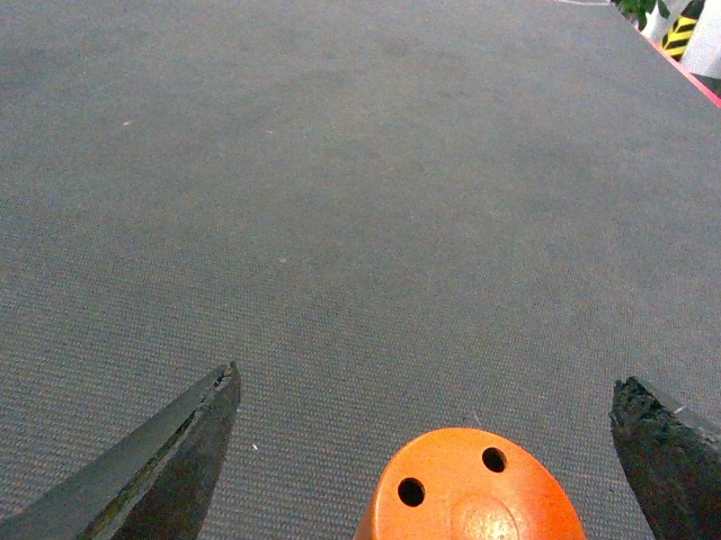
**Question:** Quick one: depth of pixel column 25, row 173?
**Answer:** 26.7 cm

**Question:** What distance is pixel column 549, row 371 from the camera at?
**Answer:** 21.5 cm

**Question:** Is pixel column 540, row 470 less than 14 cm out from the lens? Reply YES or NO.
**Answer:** YES

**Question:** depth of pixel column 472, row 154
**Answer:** 37.1 cm

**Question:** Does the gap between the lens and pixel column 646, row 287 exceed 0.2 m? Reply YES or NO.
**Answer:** YES

